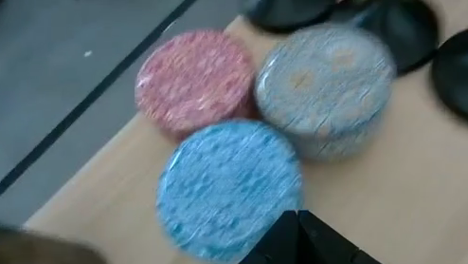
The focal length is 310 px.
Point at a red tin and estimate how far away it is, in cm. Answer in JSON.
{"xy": [195, 81], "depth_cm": 15.0}
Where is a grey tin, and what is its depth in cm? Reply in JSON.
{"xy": [325, 76], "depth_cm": 13.8}
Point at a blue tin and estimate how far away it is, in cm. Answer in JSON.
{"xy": [228, 189], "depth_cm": 12.2}
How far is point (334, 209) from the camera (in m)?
0.15
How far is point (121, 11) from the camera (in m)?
1.85
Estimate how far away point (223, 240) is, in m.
0.12
